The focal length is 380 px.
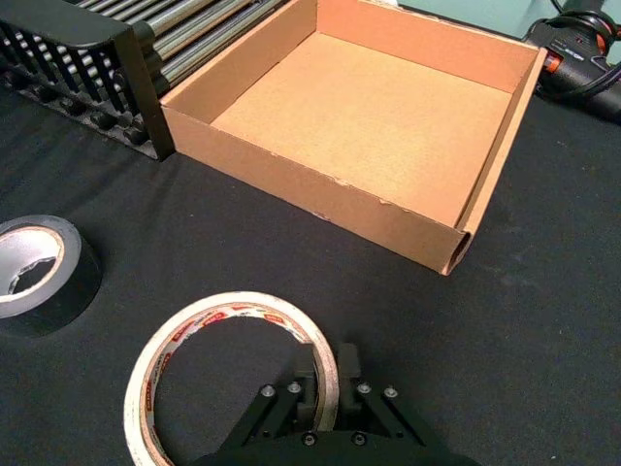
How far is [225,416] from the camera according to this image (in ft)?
0.556

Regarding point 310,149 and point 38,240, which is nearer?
point 38,240

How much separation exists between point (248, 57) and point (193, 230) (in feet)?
0.489

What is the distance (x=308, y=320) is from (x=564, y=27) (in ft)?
0.975

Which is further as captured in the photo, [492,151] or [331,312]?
[492,151]

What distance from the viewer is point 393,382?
17.8 cm

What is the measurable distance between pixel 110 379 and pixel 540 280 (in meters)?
0.229

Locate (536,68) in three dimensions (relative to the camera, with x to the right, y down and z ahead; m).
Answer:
(0.155, -0.118, 0.263)

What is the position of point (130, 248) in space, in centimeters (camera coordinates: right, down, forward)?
(-10.5, 0.5, 22.0)

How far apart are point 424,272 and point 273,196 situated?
0.339 ft

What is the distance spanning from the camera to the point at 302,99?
0.300 meters

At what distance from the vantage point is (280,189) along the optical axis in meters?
0.233

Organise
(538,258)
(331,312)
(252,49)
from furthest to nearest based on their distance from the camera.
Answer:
(252,49) > (538,258) > (331,312)

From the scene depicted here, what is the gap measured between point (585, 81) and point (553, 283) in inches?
6.84

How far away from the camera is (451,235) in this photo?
186 mm

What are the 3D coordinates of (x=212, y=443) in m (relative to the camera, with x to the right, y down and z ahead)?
(-0.043, 0.088, 0.163)

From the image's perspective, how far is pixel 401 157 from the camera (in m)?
0.264

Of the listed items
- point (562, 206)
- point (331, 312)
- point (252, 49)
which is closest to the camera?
point (331, 312)

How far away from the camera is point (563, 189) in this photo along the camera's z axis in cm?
25.0

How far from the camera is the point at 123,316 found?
196mm

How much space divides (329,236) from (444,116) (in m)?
0.144

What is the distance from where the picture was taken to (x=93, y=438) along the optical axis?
0.164 m
